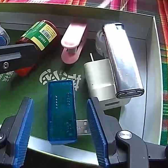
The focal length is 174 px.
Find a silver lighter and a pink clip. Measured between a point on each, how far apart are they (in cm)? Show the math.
Silver lighter: pixel (121, 58), depth ≈ 13.6 cm
Pink clip: pixel (72, 43), depth ≈ 16.1 cm
Offset in the image plane ≈ 4.1 cm
Depth offset = 16.1 - 13.6 = 2.5 cm
Distance = √(offset in the image plane² + depth offset²) = √(4.1² + 2.5²) = 4.8 cm
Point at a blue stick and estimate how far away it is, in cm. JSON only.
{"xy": [61, 115], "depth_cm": 12.8}
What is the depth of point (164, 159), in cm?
6.1
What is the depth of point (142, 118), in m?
0.131
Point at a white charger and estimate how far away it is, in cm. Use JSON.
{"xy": [98, 81], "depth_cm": 13.7}
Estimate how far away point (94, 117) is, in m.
0.095
